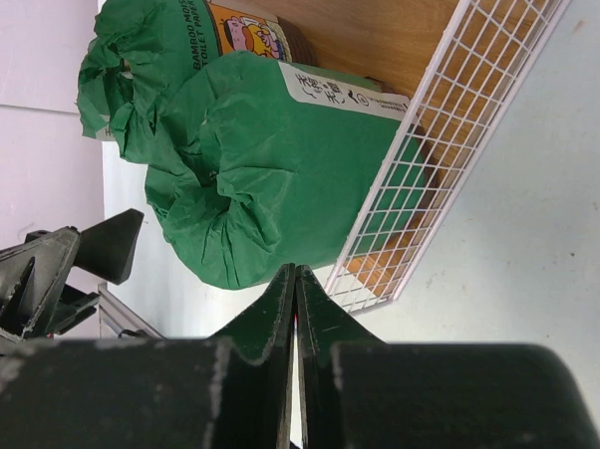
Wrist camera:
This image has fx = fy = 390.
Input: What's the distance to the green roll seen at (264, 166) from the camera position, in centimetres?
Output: ~15.9cm
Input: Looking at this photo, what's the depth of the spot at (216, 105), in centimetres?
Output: ~17.2cm
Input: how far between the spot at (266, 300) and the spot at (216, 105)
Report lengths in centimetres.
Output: ~10.1cm
